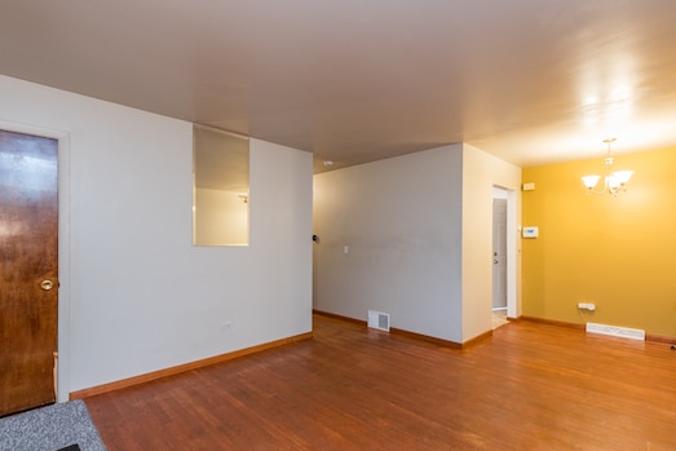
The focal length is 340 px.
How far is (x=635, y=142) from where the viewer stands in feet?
13.3

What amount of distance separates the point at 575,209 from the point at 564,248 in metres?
0.61

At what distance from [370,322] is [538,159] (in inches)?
138

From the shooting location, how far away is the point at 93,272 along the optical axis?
298 centimetres

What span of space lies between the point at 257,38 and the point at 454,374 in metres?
3.30

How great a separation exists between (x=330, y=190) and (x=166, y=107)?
10.1ft

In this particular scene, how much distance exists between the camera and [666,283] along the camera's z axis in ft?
13.9

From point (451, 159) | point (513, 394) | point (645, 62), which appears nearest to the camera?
point (645, 62)

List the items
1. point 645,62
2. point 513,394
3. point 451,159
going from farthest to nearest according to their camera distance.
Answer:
point 451,159 → point 513,394 → point 645,62

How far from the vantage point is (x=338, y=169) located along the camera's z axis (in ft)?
18.9

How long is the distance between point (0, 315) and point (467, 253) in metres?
4.42

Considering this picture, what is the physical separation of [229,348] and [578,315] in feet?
16.3

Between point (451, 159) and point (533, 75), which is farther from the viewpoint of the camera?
point (451, 159)

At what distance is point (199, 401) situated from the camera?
9.20ft

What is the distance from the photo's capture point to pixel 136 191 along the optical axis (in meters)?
3.25

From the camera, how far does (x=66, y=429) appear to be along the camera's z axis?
965 mm

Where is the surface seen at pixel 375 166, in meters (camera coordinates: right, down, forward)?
(0.58, -0.89, 5.19)

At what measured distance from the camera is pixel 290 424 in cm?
242

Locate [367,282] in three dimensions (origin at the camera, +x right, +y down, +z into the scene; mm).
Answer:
(470, 887, 5214)

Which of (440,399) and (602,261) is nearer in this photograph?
(440,399)

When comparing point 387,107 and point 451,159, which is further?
point 451,159

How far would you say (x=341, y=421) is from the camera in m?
2.44

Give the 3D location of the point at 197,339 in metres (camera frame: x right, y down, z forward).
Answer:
(-1.46, 1.19, 3.57)
